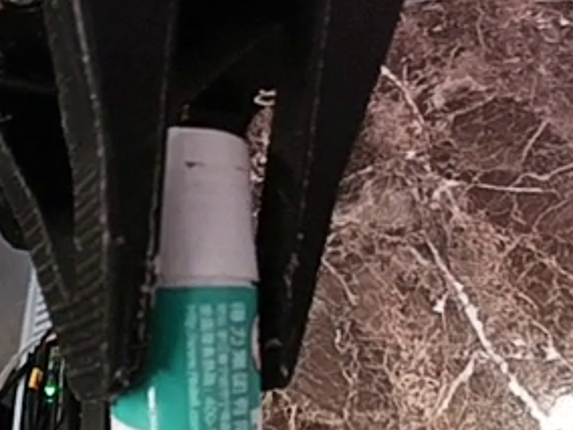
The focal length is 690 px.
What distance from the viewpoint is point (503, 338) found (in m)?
0.348

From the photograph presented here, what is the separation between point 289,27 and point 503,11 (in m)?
0.460

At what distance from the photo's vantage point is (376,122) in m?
0.499

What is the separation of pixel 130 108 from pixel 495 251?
1.082 ft

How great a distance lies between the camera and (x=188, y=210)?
9.6 cm

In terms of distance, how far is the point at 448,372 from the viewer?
1.144 feet

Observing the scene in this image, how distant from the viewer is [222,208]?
0.098 metres

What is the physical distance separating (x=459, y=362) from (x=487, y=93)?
0.204 meters

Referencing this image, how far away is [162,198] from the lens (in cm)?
9.2

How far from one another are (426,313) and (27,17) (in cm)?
30.9

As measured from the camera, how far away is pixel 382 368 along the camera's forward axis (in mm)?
368

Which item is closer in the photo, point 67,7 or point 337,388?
point 67,7

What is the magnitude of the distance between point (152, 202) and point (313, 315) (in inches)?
12.93

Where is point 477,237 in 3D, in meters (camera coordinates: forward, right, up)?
(0.395, 0.112, -0.013)

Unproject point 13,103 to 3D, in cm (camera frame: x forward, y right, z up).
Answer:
(11.6, -4.9, 2.0)

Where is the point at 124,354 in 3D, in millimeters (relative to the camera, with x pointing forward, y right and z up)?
(88, -21, -18)

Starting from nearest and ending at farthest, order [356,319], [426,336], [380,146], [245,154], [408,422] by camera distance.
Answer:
[245,154], [408,422], [426,336], [356,319], [380,146]

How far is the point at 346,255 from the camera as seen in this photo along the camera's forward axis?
43.1 centimetres

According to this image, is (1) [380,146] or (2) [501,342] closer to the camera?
(2) [501,342]

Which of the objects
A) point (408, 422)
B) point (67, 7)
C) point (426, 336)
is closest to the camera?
point (67, 7)

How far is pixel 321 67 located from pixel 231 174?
2.2 centimetres

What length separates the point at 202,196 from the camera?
0.097 metres

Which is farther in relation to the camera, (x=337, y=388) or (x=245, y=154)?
(x=337, y=388)
